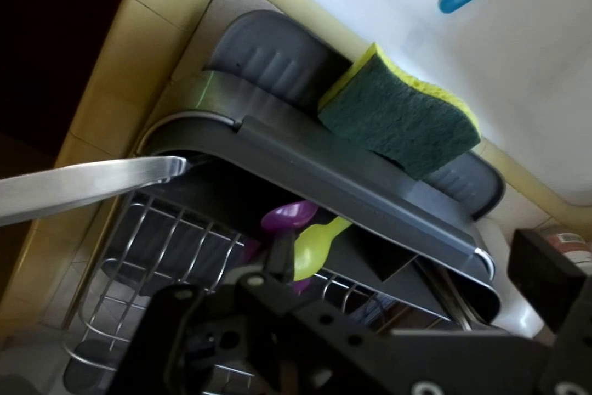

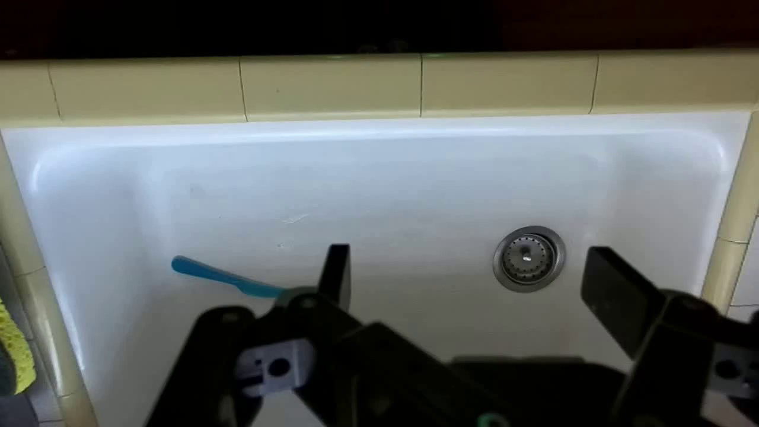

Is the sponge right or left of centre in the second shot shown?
Left.
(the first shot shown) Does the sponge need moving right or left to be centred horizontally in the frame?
Left.
